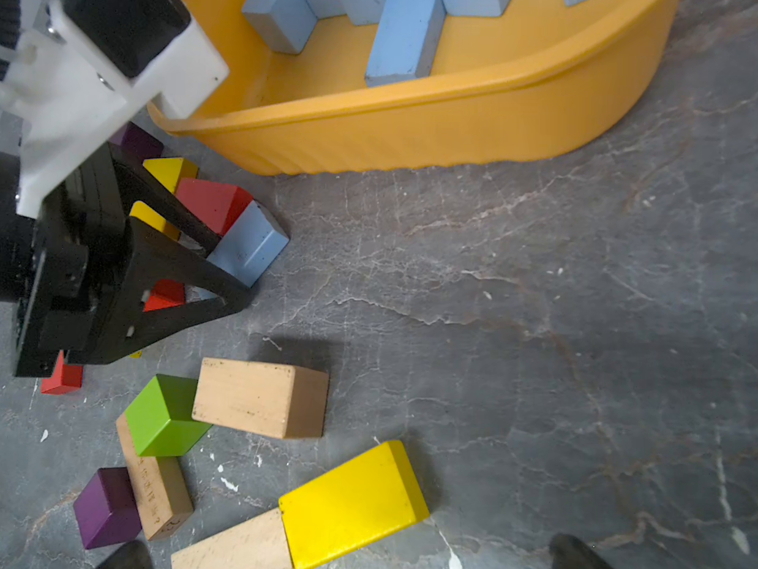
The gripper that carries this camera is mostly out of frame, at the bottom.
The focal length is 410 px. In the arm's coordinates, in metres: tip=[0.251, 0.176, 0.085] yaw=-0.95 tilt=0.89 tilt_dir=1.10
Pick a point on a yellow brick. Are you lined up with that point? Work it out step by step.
Yellow brick: pixel (349, 503)
Going straight down, the gripper lands at: (451, 518)
Error right in the image ≈ -0.036 m
Error up in the image ≈ 0.004 m
Image right, in the arm's axes = (cos(yaw), sin(yaw)) = (cos(-0.95), sin(-0.95)) = (0.582, -0.813)
Image up, in the arm's axes = (-sin(yaw), cos(yaw)) = (0.813, 0.582)
Move = error right × image right + error up × image up = -0.036 × (0.582, -0.813) + 0.004 × (0.813, 0.582) = (-0.018, 0.032) m
Goal = tip + move = (0.251, 0.176) + (-0.018, 0.032) = (0.233, 0.208) m
Length of the move = √((-0.018)² + 0.032²) = 0.037 m
Lined up (within 0.02 m)? 0.037 ≥ 0.02, so no
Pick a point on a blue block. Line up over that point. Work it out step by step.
Blue block: pixel (253, 245)
Going straight down, the gripper lands at: (451, 518)
Error right in the image ≈ -0.098 m
Error up in the image ≈ 0.126 m
Image right, in the arm's axes = (cos(yaw), sin(yaw)) = (cos(-0.95), sin(-0.95)) = (0.582, -0.813)
Image up, in the arm's axes = (-sin(yaw), cos(yaw)) = (0.813, 0.582)
Move = error right × image right + error up × image up = -0.098 × (0.582, -0.813) + 0.126 × (0.813, 0.582) = (0.045, 0.153) m
Goal = tip + move = (0.251, 0.176) + (0.045, 0.153) = (0.296, 0.329) m
Length of the move = √(0.045² + 0.153²) = 0.159 m
Lined up before the move (within 0.02 m)? 0.159 ≥ 0.02, so no
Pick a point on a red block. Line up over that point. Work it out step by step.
Red block: pixel (213, 203)
Going straight down, the gripper lands at: (451, 518)
Error right in the image ≈ -0.132 m
Error up in the image ≈ 0.161 m
Image right, in the arm's axes = (cos(yaw), sin(yaw)) = (cos(-0.95), sin(-0.95)) = (0.582, -0.813)
Image up, in the arm's axes = (-sin(yaw), cos(yaw)) = (0.813, 0.582)
Move = error right × image right + error up × image up = -0.132 × (0.582, -0.813) + 0.161 × (0.813, 0.582) = (0.054, 0.201) m
Goal = tip + move = (0.251, 0.176) + (0.054, 0.201) = (0.305, 0.377) m
Length of the move = √(0.054² + 0.201²) = 0.208 m
Lined up before the move (within 0.02 m)? 0.208 ≥ 0.02, so no
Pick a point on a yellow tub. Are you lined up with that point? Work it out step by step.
Yellow tub: pixel (412, 106)
Going straight down, the gripper lands at: (451, 518)
Error right in the image ≈ 0.014 m (as if seen from straight overhead; perspective puts the point's pixel left of the landing spot)
Error up in the image ≈ 0.125 m
Image right, in the arm's axes = (cos(yaw), sin(yaw)) = (cos(-0.95), sin(-0.95)) = (0.582, -0.813)
Image up, in the arm's axes = (-sin(yaw), cos(yaw)) = (0.813, 0.582)
Move = error right × image right + error up × image up = 0.014 × (0.582, -0.813) + 0.125 × (0.813, 0.582) = (0.110, 0.061) m
Goal = tip + move = (0.251, 0.176) + (0.110, 0.061) = (0.361, 0.237) m
Length of the move = √(0.110² + 0.061²) = 0.126 m
Lined up (within 0.02 m)? 0.126 ≥ 0.02, so no
